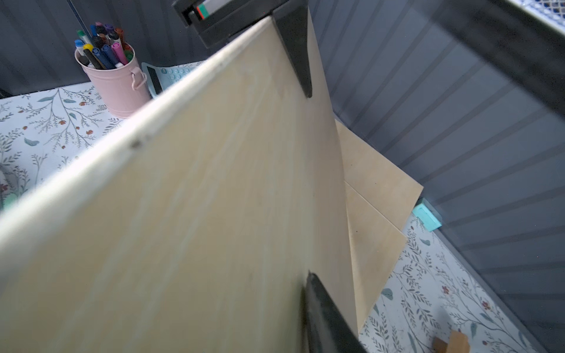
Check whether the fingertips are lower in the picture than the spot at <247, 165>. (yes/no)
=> Yes
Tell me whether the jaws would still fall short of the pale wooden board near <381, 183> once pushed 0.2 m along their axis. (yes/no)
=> Yes
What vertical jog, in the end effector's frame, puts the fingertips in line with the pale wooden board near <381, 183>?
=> 0.134 m down
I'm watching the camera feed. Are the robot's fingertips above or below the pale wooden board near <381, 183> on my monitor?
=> Below
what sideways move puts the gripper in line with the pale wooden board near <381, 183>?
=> 0.245 m to the right
